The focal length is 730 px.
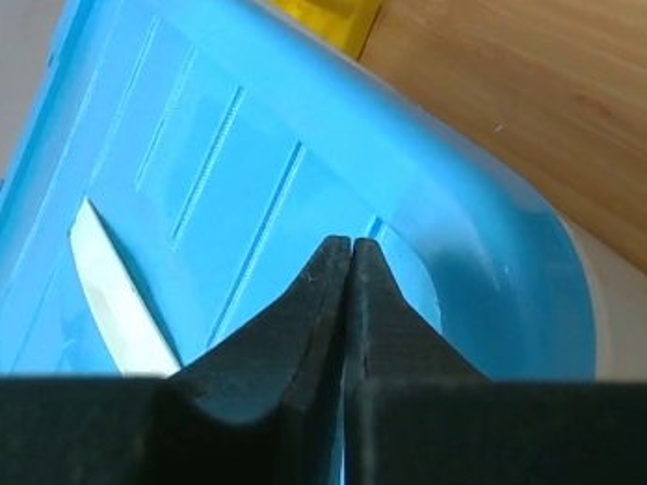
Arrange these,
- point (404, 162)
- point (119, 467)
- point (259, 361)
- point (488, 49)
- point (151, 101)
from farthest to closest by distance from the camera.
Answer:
point (488, 49) > point (151, 101) > point (404, 162) > point (259, 361) > point (119, 467)

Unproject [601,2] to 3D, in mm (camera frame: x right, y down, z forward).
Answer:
(144, -124, 353)

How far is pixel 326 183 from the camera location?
0.648 ft

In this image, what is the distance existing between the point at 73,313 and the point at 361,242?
0.207m

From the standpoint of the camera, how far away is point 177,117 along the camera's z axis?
0.270 metres

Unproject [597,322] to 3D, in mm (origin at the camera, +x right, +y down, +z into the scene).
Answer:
(57, 17, 148)

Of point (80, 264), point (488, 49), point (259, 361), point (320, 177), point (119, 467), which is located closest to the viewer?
point (119, 467)

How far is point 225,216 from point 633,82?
0.216 m

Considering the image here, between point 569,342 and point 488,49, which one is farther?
point 488,49

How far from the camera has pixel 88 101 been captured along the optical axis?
34.1cm

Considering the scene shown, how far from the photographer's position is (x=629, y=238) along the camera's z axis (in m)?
0.324

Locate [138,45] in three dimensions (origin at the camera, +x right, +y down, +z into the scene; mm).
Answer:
(-78, -84, 307)

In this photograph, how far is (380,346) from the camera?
9.0 cm

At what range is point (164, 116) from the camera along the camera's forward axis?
0.279m

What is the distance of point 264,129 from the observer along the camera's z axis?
22.3 cm

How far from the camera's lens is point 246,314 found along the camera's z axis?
0.726 feet

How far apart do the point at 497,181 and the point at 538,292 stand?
0.087ft

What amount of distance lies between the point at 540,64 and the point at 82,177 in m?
0.238

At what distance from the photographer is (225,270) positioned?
0.762 ft

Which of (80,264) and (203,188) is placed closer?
(203,188)

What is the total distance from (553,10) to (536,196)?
26.2 centimetres

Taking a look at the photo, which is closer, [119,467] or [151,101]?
[119,467]

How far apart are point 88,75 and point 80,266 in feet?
0.315
